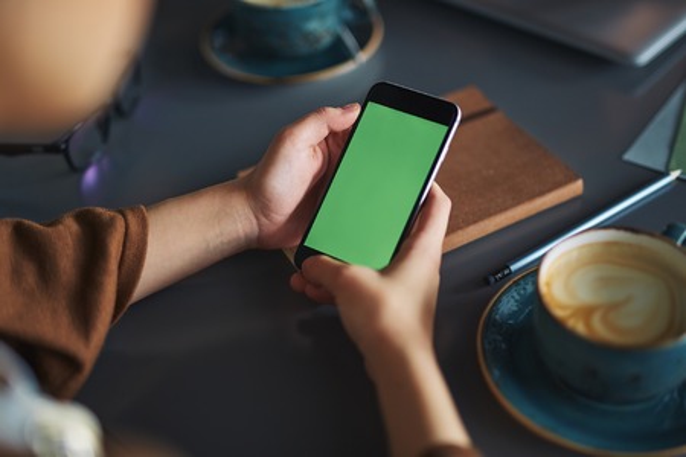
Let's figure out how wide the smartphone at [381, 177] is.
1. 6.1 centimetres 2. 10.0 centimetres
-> 1.
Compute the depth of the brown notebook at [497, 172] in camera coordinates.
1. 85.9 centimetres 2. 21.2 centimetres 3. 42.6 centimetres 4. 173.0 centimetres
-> 1.
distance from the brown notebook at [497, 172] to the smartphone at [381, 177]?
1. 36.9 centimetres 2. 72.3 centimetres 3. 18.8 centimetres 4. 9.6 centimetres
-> 4.
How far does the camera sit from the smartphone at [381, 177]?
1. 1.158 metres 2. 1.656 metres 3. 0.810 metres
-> 3.
